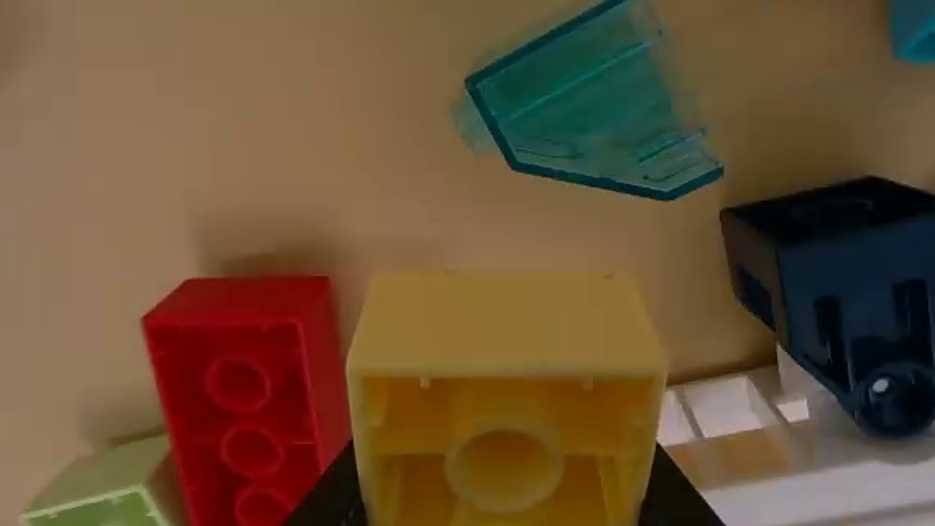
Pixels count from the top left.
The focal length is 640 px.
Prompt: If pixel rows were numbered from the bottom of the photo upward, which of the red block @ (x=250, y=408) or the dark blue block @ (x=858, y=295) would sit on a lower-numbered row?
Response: the red block

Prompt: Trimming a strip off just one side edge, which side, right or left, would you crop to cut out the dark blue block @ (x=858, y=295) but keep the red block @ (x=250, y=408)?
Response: right

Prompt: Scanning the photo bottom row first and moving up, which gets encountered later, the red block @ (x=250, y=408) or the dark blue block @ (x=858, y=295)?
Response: the dark blue block

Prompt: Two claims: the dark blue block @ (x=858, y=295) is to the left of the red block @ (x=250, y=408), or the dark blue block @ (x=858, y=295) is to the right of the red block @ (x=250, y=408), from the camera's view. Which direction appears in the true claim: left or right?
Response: right

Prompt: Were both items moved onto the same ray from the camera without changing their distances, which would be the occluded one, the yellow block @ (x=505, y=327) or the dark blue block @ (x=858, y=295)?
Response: the dark blue block

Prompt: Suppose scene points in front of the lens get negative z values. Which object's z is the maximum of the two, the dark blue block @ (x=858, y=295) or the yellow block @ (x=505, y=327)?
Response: the yellow block

